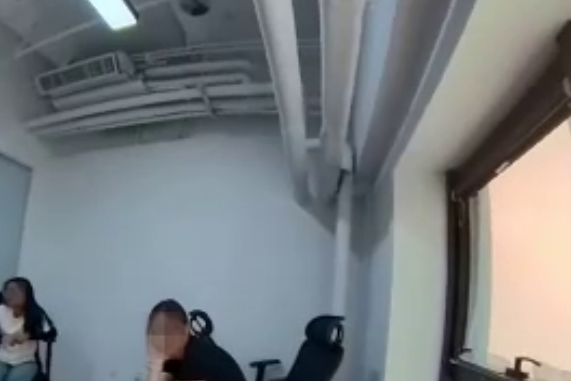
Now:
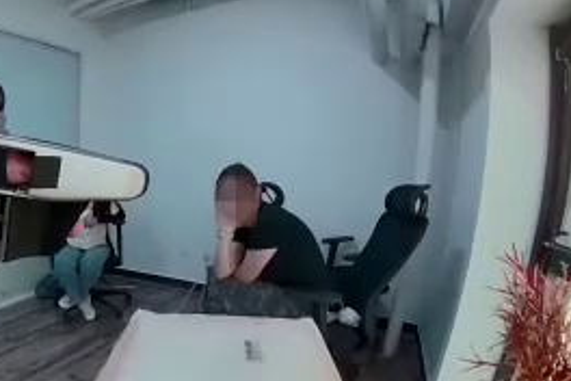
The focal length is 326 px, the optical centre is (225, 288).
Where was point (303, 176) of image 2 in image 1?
[229, 305]
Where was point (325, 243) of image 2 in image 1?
[253, 367]
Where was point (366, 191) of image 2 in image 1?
[287, 322]
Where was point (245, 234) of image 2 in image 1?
[174, 366]
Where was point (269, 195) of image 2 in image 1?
[198, 324]
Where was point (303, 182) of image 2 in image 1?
[229, 312]
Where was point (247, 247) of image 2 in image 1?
[176, 379]
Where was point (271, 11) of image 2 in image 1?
[208, 153]
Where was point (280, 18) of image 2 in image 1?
[215, 160]
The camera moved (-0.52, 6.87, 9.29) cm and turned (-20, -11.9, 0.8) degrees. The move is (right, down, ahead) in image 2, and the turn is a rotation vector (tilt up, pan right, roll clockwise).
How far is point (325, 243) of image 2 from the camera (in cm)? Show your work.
Match in image 1: (253, 367)
Lens distortion: small
With the camera's turn undone = (253, 367) rotated by (20, 11.9, -0.8) degrees = (323, 251)
Parallax in y = 251 - 243 = 8 px, too small to triangulate
Depth ≈ 235.8 cm
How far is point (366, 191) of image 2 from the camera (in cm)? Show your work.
Match in image 1: (287, 322)
Lens distortion: too large to triangulate
Depth ≈ 221.7 cm
